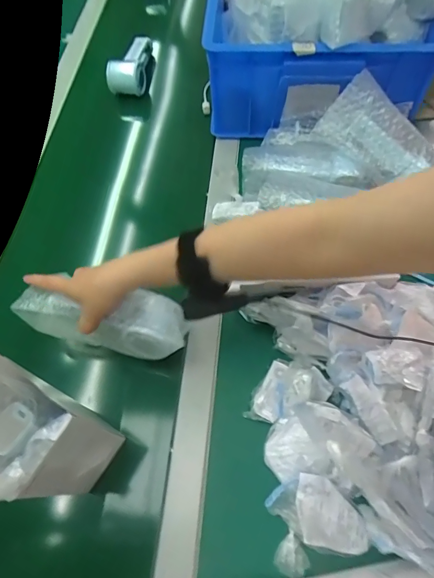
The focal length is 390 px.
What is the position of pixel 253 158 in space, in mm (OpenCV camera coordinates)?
(55, -197, 584)

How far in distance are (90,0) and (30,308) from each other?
0.816 meters

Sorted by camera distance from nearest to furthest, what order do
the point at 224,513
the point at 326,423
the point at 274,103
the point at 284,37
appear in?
the point at 326,423 → the point at 224,513 → the point at 284,37 → the point at 274,103

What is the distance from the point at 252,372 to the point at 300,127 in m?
0.385

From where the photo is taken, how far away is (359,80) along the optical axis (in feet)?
1.739

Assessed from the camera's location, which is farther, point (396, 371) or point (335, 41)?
point (335, 41)

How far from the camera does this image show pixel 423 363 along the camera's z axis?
0.439 metres

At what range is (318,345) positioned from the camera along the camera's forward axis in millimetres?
465

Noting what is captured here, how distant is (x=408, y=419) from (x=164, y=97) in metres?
1.436

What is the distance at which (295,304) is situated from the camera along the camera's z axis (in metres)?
0.463

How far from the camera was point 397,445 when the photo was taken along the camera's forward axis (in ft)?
1.387

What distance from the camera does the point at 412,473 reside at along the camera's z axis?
0.389m

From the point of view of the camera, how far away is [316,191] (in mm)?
542

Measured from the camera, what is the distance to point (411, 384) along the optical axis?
1.305ft

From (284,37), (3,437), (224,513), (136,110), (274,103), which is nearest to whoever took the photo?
(3,437)

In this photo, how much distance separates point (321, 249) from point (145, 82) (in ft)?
1.909

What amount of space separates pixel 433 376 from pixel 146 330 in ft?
1.060

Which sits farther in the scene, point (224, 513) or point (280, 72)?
point (280, 72)

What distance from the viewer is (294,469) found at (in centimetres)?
41.5

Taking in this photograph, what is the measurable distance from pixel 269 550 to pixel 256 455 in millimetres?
102

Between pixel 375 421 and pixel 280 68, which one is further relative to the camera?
pixel 280 68

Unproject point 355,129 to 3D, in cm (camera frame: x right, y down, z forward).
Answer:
(19.8, -22.8, 55.6)

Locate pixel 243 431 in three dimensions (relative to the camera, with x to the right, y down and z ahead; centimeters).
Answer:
(3.6, 18.9, 51.3)
